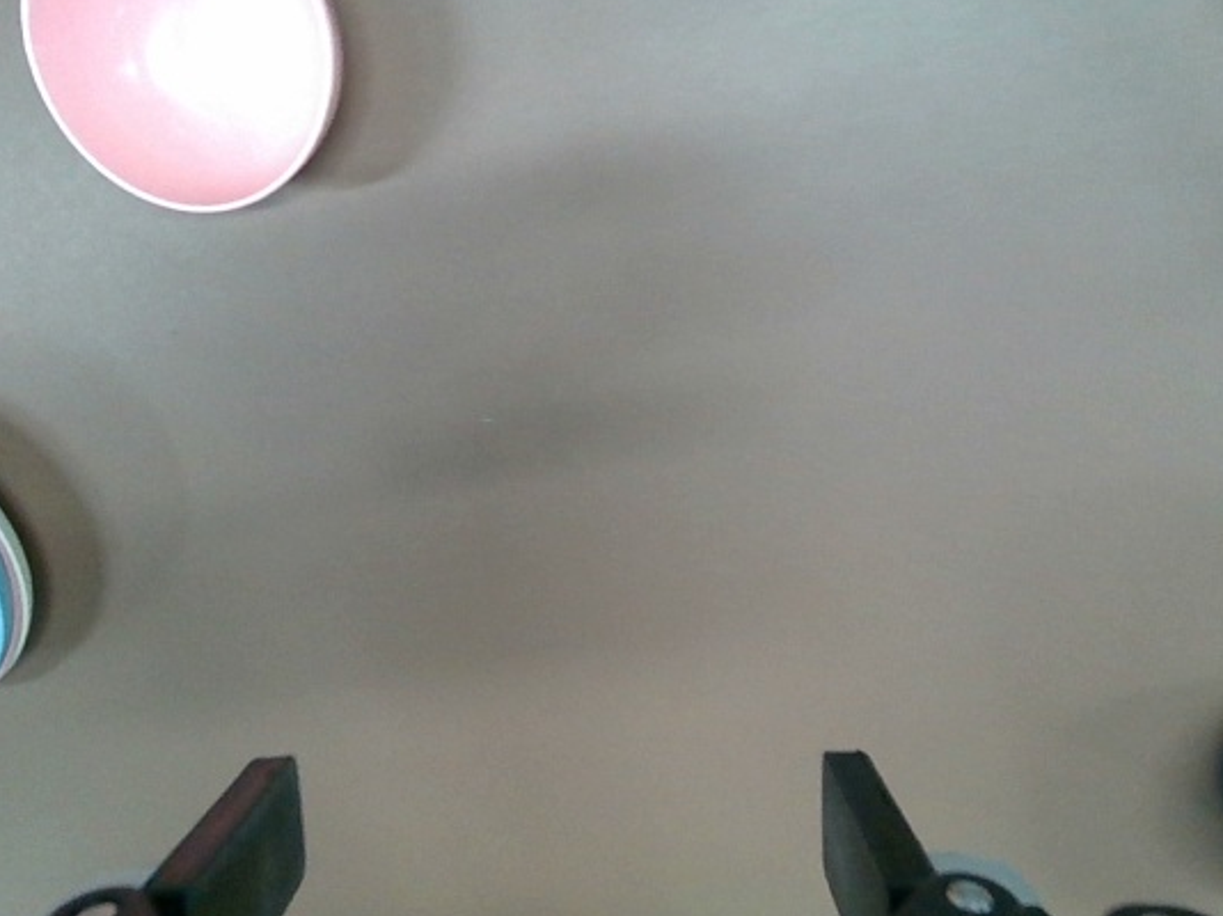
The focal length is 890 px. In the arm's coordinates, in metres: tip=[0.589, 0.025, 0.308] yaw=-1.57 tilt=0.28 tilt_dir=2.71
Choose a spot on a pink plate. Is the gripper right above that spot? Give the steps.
Pink plate: pixel (177, 21)
Where the gripper would land: (670, 334)
Offset right in the picture ≈ -0.234 m
Offset up in the picture ≈ 0.153 m
Picture right, in the arm's axes = (cos(yaw), sin(yaw)) = (cos(-1.57), sin(-1.57)) = (0.001, -1.000)
Picture up, in the arm's axes = (-sin(yaw), cos(yaw)) = (1.000, 0.001)
Move = offset right × picture right + offset up × picture up = -0.234 × (0.001, -1.000) + 0.153 × (1.000, 0.001) = (0.153, 0.234) m
Target = tip + move = (0.589, 0.025) + (0.153, 0.234) = (0.742, 0.259) m
Distance to move = √(0.153² + 0.234²) = 0.280 m
Lined up (within 0.02 m)? 0.280 ≥ 0.02, so no
